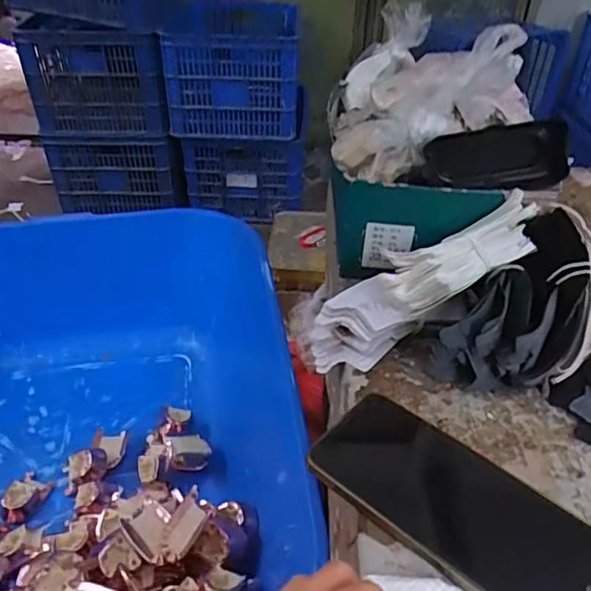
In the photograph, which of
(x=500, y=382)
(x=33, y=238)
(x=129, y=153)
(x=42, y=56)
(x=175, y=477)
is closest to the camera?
(x=500, y=382)

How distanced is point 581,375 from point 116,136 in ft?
5.180

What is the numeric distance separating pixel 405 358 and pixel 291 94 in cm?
166.3

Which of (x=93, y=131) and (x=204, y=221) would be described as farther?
(x=93, y=131)

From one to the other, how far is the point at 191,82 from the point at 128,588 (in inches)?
68.09

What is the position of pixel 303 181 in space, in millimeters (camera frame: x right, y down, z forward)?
(35, -480, 2319)

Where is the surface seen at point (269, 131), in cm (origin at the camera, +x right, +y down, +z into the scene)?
(-9.1, -57.0, 191.8)

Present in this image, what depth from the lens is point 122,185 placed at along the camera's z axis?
1906 mm

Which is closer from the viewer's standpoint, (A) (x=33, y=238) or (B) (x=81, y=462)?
(B) (x=81, y=462)

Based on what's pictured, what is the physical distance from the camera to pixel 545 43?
6.779 feet

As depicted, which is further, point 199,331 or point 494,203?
point 199,331

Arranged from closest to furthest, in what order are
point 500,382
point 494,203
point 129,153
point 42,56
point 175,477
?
1. point 500,382
2. point 494,203
3. point 175,477
4. point 42,56
5. point 129,153

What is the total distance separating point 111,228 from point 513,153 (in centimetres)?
50.6

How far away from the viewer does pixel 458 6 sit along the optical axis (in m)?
2.468

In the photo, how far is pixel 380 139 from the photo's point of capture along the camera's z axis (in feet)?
1.503

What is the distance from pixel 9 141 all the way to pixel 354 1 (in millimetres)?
1539

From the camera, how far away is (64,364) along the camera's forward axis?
74.0cm

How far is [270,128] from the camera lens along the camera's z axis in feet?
6.273

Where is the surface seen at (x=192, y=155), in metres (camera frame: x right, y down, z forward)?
(-0.352, -0.477, 1.882)

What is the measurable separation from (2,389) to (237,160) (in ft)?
4.613

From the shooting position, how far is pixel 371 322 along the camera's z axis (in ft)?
1.362

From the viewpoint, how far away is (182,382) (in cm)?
73.1

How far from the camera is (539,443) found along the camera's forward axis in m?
0.365
